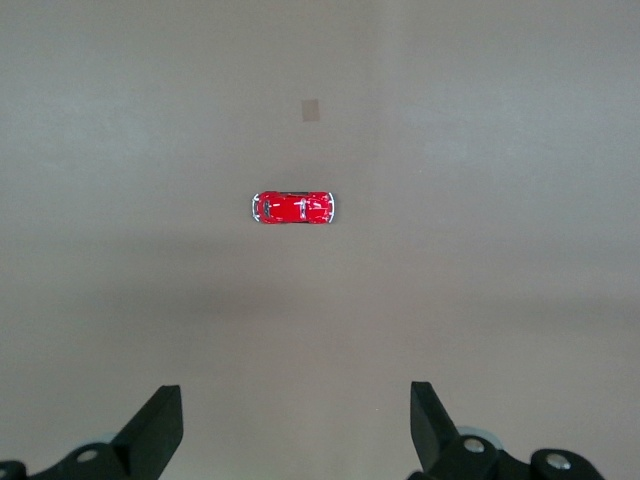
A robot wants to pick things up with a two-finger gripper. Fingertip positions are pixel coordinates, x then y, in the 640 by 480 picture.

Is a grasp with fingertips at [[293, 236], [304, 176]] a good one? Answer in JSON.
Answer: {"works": true}

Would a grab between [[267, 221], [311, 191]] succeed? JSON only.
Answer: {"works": false, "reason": "too_narrow"}

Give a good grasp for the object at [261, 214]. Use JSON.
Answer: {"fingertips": [[292, 185], [293, 227]]}

